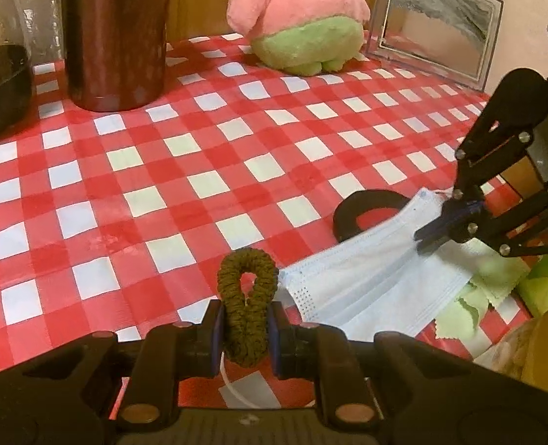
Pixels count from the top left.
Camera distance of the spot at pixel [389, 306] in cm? 23.4 centimetres
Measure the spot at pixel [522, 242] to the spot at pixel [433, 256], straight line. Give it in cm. 8.2 centimetres
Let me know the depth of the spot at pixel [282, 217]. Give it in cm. 27.7 centimetres
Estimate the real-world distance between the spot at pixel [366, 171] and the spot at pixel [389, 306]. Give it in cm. 13.8 centimetres
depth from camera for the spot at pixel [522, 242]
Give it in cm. 18.7 centimetres
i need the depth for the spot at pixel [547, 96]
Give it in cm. 17.3 centimetres
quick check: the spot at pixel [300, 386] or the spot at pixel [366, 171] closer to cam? the spot at pixel [300, 386]
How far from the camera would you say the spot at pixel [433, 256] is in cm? 26.3 centimetres
